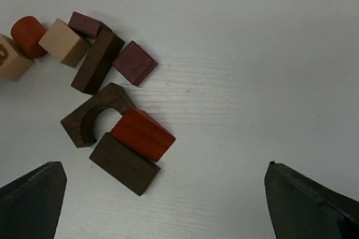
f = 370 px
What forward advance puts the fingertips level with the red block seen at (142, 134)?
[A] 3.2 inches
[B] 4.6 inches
[B]
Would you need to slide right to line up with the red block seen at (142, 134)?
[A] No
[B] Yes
[A]
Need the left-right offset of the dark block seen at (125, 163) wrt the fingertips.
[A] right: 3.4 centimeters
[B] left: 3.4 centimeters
[B]
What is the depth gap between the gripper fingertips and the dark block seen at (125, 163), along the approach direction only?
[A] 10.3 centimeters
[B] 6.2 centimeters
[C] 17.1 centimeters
[A]
